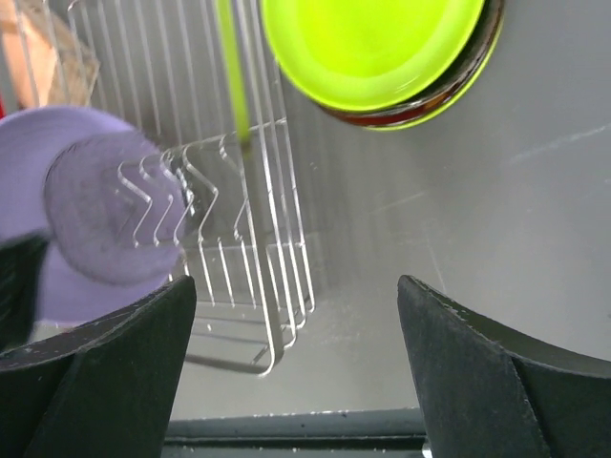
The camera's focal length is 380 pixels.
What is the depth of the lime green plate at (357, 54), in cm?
26.7
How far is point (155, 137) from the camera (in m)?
0.439
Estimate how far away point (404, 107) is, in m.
0.261
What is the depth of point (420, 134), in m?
0.290
